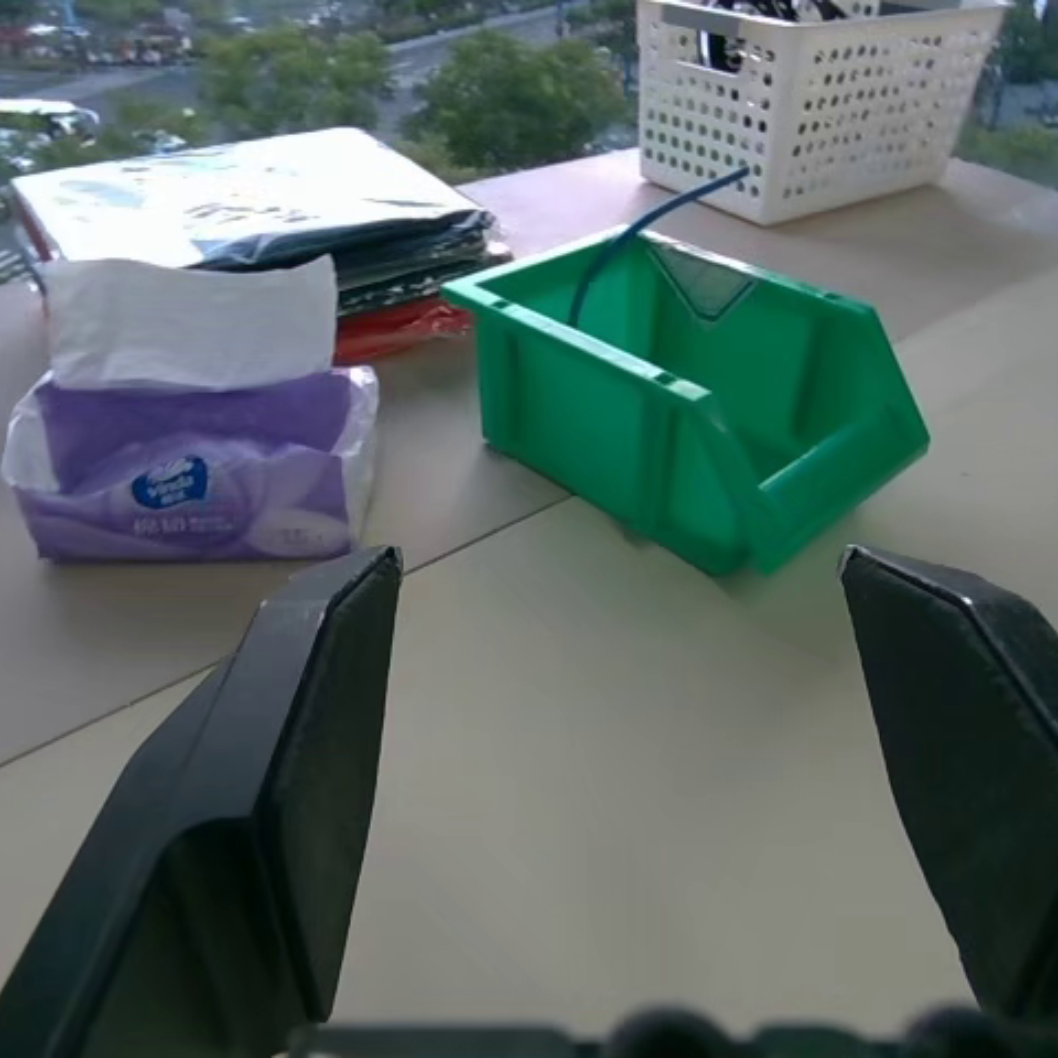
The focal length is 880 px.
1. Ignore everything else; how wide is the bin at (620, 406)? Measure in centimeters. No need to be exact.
17
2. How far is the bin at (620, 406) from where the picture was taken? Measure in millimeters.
310
